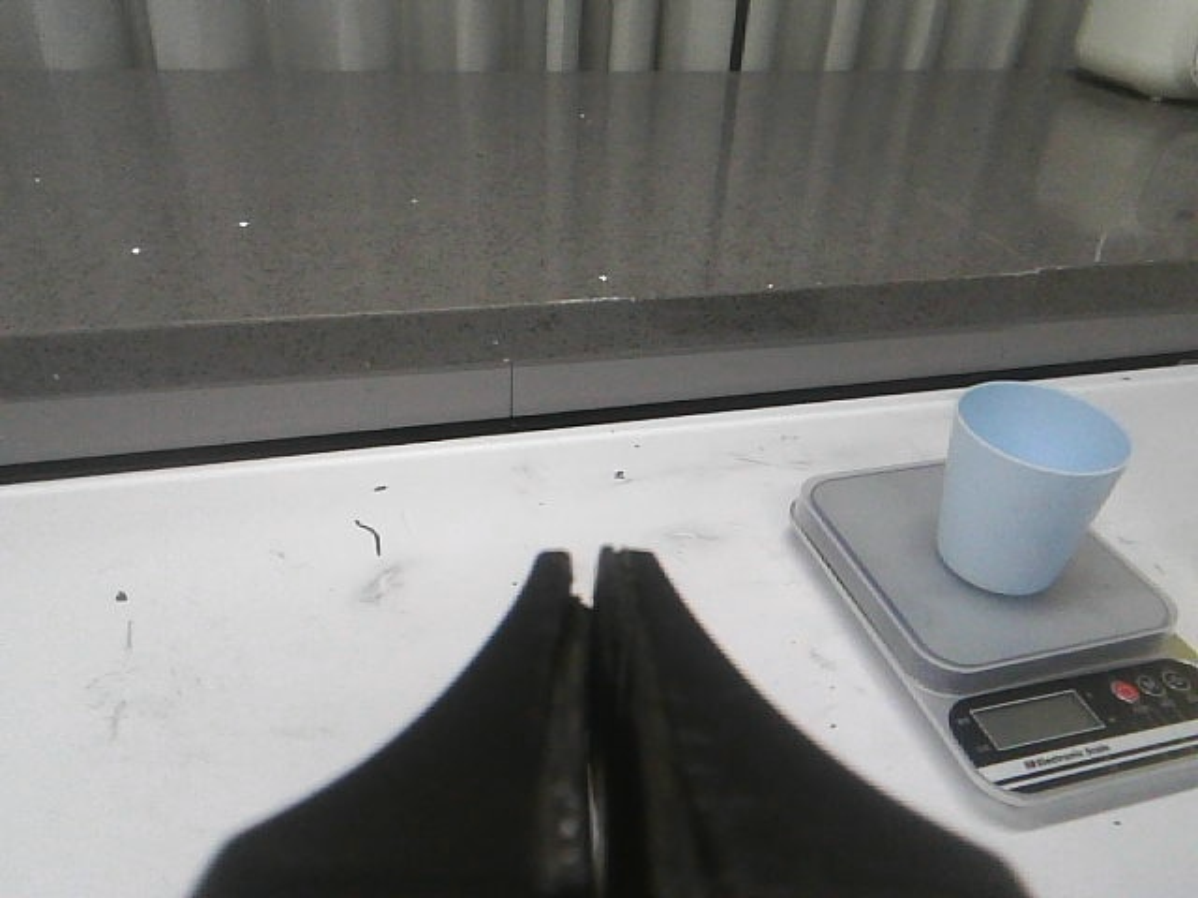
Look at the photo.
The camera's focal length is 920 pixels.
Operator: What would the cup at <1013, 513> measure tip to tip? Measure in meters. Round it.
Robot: approx. 0.10 m
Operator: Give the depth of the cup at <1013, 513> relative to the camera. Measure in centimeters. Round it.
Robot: approx. 41 cm
